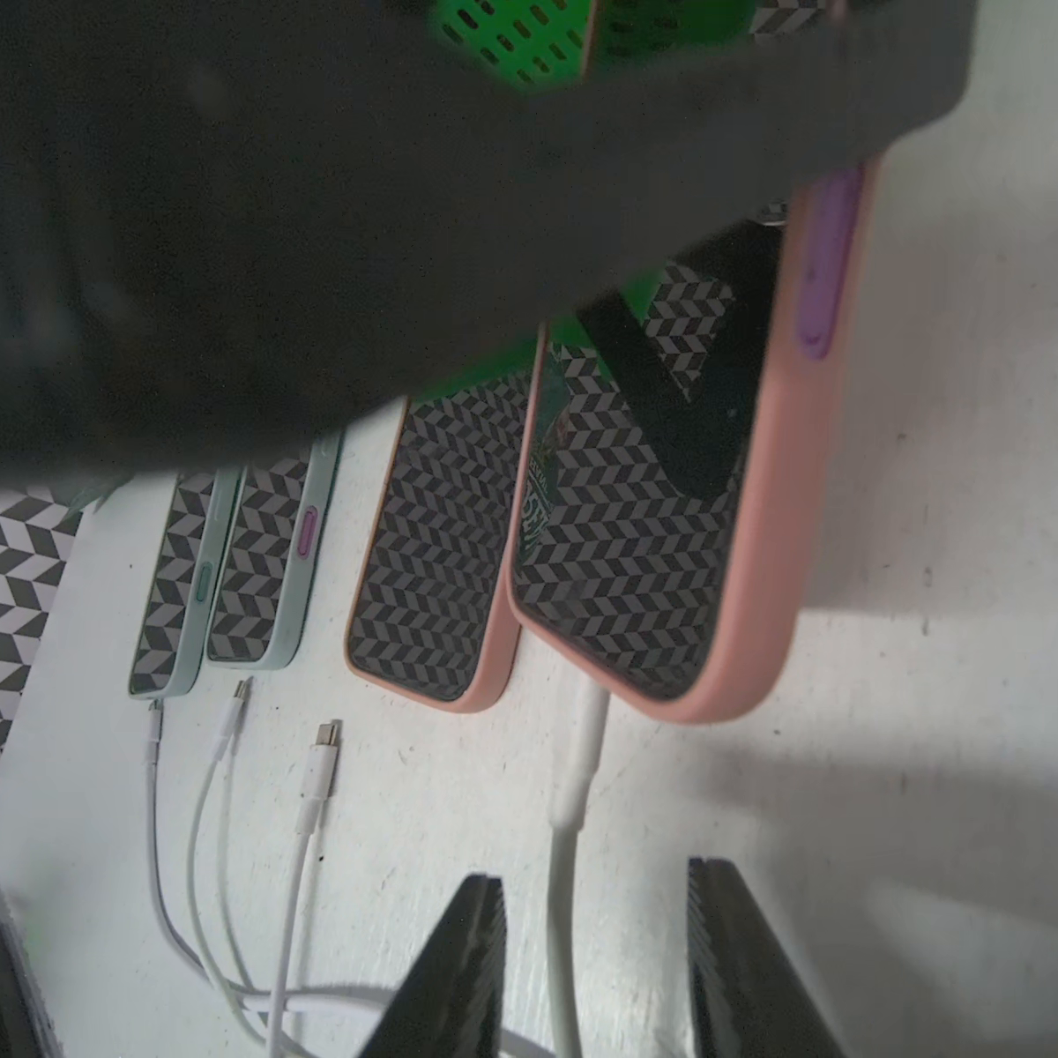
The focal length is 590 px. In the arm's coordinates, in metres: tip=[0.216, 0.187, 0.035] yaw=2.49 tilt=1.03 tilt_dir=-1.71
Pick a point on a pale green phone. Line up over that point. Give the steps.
Pale green phone: pixel (263, 569)
Spot straight below the gripper: (656, 870)
Error right in the picture ≈ -0.171 m
Error up in the picture ≈ 0.094 m
Picture right, in the arm's axes = (cos(yaw), sin(yaw)) = (cos(2.49), sin(2.49)) = (-0.795, 0.606)
Picture up, in the arm's axes = (-sin(yaw), cos(yaw)) = (-0.606, -0.795)
Move = error right × picture right + error up × picture up = -0.171 × (-0.795, 0.606) + 0.094 × (-0.606, -0.795) = (0.079, -0.178) m
New position = tip + move = (0.216, 0.187) + (0.079, -0.178) = (0.295, 0.009) m
Distance to move = √(0.079² + (-0.178)²) = 0.195 m
Lined up before the move (within 0.02 m)? 0.195 ≥ 0.02, so no
